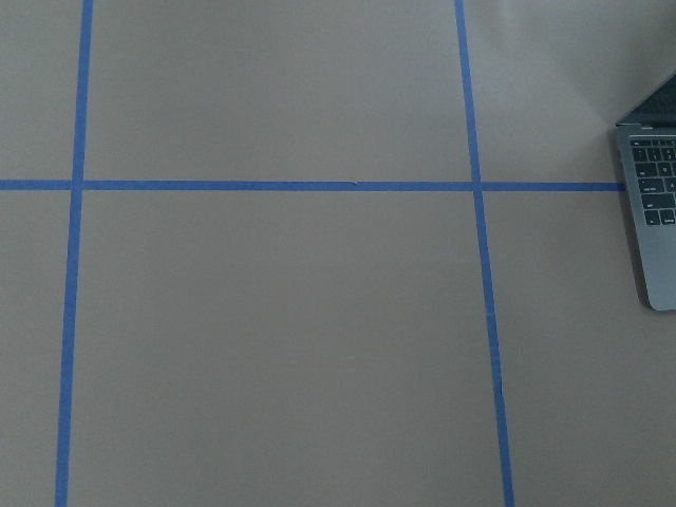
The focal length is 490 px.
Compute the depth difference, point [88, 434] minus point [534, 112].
-12.5 centimetres
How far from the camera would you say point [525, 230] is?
52.5 centimetres
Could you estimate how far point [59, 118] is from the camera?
47.4 centimetres
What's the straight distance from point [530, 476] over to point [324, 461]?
20.4 centimetres
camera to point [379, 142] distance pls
51.8 centimetres
